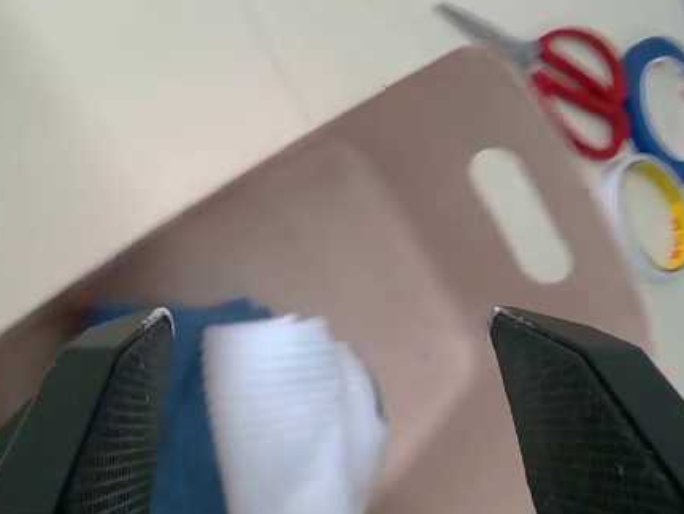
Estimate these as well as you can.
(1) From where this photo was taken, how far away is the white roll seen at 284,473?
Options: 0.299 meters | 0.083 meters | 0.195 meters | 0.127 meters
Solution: 0.195 meters
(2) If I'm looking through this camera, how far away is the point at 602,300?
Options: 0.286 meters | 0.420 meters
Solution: 0.286 meters
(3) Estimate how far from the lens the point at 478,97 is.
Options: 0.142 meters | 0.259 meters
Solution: 0.259 meters
